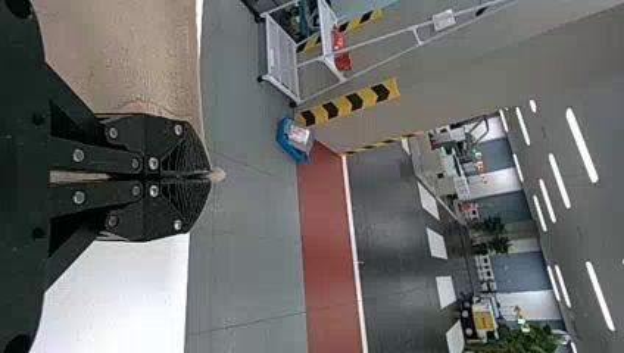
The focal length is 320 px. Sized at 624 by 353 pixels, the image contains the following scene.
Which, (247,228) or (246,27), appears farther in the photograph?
(246,27)

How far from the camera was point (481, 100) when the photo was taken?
2.29m

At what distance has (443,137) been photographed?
8.74 meters

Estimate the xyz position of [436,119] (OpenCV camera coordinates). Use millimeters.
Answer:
(938, -434, 2502)

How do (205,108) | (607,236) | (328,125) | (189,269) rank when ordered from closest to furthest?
(189,269), (205,108), (328,125), (607,236)

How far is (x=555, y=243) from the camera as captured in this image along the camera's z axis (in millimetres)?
9129

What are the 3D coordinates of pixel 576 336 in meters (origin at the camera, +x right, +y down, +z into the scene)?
(7.750, 4.816, 9.482)

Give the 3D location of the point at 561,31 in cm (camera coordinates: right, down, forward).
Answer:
(130.8, -76.9, 169.4)

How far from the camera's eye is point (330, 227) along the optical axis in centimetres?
258.1

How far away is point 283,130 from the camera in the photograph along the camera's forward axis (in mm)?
2155

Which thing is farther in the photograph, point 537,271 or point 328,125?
point 537,271

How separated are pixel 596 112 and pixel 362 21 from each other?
4029mm

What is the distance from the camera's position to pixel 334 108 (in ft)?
7.51

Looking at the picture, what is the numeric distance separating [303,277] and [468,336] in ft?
22.81

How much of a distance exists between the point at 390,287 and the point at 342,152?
1.70 m

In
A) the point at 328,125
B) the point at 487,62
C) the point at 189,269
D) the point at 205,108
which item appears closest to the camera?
the point at 189,269

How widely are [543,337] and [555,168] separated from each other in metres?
3.88

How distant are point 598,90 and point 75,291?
5.60 m

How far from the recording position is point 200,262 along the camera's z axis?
137.6cm

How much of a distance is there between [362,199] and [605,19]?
2311mm

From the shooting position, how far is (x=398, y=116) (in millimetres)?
2407

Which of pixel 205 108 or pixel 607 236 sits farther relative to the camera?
pixel 607 236

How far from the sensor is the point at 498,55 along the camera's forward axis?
6.008ft
